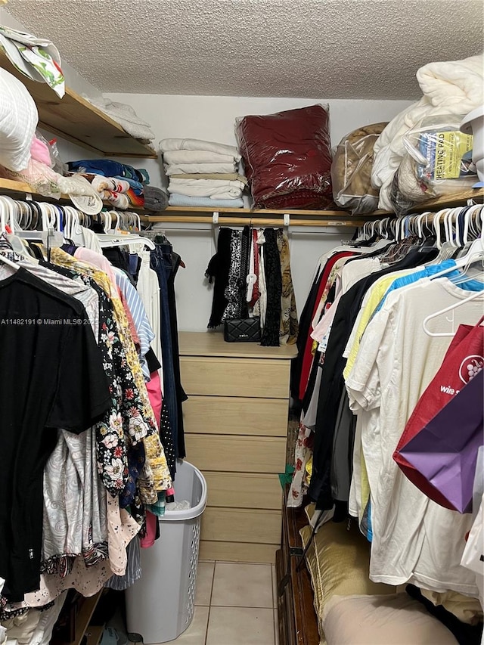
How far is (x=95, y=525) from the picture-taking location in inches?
46.0

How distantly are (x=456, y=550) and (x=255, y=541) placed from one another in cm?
158

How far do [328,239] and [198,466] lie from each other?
4.73 ft

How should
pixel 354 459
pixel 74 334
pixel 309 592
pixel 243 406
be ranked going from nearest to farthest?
1. pixel 74 334
2. pixel 354 459
3. pixel 309 592
4. pixel 243 406

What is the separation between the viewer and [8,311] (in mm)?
1070

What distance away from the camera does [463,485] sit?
724mm

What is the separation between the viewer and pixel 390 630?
115 centimetres

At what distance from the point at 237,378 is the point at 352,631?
4.06ft

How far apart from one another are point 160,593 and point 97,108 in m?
1.87

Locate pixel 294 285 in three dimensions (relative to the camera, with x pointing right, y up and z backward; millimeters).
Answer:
(308, 217, -2791)

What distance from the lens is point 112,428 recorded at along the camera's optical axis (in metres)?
1.11

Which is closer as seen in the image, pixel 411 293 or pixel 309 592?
pixel 411 293

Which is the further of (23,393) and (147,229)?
(147,229)

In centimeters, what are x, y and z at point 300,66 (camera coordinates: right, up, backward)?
(26, 115, -213)

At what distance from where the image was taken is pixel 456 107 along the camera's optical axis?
1403 millimetres

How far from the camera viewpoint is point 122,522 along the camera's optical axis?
1.24m

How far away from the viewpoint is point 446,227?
4.38 feet

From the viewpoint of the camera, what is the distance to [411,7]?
157cm

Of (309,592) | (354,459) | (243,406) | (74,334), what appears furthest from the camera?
(243,406)

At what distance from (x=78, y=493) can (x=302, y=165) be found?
184cm

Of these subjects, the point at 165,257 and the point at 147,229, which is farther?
the point at 147,229

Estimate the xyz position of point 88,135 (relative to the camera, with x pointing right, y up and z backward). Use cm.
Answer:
(-71, 86, -220)

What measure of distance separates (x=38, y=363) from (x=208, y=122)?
199 centimetres
